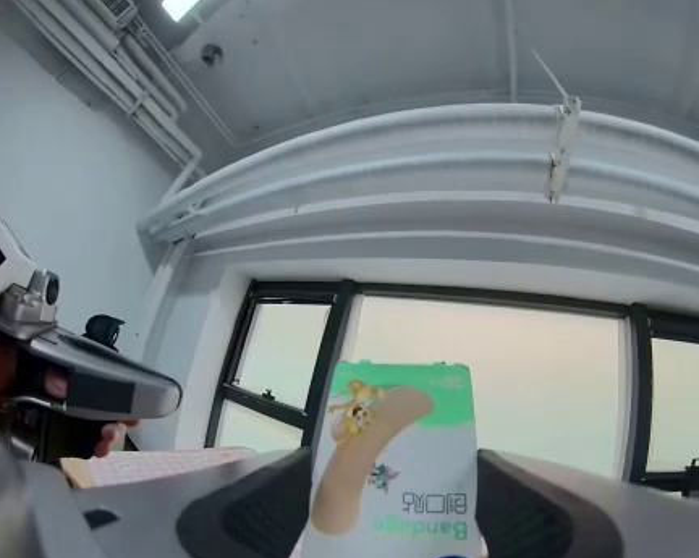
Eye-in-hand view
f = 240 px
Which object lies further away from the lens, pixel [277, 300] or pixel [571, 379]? pixel [277, 300]
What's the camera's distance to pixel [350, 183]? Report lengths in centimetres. 112.0 centimeters
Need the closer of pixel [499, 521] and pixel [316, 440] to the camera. pixel [499, 521]
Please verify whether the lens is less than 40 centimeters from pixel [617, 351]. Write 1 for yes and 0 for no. 0
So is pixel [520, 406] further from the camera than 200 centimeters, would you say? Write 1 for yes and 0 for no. 0
